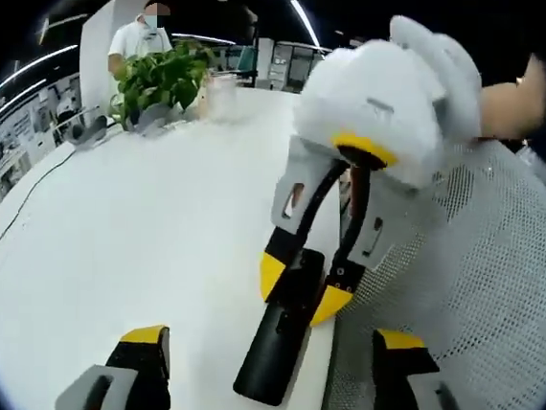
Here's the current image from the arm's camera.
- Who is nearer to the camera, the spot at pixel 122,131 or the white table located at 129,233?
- The white table located at 129,233.
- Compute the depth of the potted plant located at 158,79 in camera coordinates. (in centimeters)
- 42.4 cm.
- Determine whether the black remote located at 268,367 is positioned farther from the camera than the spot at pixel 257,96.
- No.
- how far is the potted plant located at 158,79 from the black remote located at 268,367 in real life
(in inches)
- 25.9 in.
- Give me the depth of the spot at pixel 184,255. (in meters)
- 0.206 m.
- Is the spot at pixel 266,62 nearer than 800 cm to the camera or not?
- Yes.
